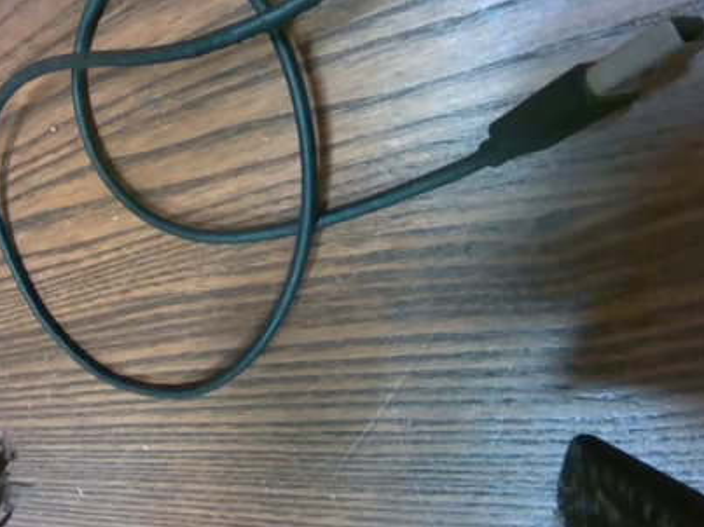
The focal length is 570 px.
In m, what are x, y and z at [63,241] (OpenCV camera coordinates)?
(-0.086, -0.006, 0.160)

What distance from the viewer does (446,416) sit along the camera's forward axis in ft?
0.428

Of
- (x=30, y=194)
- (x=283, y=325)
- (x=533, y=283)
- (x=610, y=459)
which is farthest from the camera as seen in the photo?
(x=30, y=194)

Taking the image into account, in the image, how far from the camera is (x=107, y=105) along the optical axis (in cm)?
14.1

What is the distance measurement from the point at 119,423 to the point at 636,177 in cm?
15.4

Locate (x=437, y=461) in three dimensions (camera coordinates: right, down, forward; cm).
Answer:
(1.9, 4.6, 13.4)

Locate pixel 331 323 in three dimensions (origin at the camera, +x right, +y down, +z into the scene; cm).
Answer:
(-0.5, 1.4, 13.5)

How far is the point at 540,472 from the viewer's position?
0.126 meters

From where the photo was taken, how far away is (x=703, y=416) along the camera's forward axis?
0.112m

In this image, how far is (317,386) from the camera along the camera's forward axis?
0.462ft

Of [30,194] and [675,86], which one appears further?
[30,194]

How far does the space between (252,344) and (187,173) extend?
0.046 metres

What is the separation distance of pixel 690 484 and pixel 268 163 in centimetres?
10.7

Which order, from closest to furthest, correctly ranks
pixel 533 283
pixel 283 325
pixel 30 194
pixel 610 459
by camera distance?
pixel 610 459 → pixel 533 283 → pixel 283 325 → pixel 30 194

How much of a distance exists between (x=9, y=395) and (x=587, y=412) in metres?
0.184

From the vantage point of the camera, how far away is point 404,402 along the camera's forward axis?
13.3cm

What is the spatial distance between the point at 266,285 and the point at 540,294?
62mm

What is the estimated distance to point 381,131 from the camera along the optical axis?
0.118 meters

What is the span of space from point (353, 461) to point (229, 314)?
0.158 feet

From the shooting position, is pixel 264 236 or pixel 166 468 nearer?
pixel 264 236

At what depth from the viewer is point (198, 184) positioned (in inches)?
5.41

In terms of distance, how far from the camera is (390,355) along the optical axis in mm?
131
